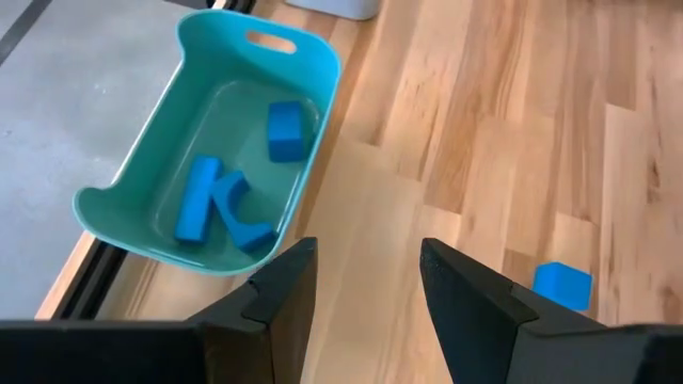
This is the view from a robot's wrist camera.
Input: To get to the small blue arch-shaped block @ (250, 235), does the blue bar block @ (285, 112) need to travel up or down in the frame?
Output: down
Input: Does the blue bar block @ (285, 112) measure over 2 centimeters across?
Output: Yep.
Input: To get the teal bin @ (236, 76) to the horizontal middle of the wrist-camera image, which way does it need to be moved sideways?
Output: right
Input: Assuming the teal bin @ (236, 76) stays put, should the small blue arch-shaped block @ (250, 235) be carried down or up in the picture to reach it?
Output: up
